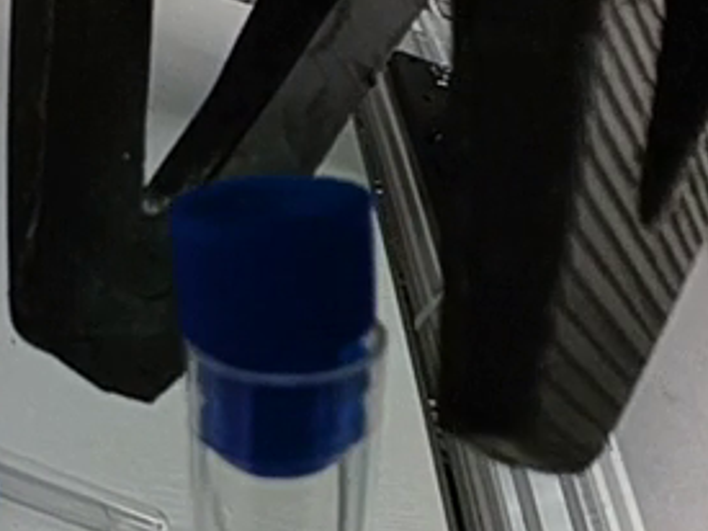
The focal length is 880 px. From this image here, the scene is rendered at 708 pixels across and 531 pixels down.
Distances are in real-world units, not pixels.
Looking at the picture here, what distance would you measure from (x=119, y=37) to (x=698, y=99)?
0.046 metres

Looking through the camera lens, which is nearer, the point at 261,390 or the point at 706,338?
the point at 261,390

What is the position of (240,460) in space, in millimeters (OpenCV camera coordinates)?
(-7, 11, 51)

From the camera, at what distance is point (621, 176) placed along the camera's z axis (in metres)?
0.048

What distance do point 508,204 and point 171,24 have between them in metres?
0.494

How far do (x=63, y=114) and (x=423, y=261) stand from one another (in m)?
0.399

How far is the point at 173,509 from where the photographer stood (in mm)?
302

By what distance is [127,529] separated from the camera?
0.285 m

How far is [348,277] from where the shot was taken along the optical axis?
0.048m

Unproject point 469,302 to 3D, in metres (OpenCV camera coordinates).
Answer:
(0.006, 0.002, 0.046)

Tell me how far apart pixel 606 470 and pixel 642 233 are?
1.288 ft

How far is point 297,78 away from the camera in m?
0.095

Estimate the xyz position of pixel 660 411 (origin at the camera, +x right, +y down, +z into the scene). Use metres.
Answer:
(0.178, 0.081, 0.482)

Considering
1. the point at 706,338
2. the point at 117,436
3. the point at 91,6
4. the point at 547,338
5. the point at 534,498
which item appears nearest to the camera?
the point at 547,338

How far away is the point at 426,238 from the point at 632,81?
42.3cm

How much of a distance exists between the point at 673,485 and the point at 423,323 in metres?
0.166

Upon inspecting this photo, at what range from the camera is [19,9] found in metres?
0.068

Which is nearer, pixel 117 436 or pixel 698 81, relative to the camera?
pixel 698 81

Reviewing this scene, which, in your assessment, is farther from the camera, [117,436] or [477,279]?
[117,436]

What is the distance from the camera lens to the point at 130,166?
71 mm

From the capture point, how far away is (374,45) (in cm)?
10.6

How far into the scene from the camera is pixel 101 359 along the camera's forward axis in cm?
6.9

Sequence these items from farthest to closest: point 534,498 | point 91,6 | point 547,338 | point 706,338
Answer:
point 706,338 > point 534,498 > point 91,6 > point 547,338
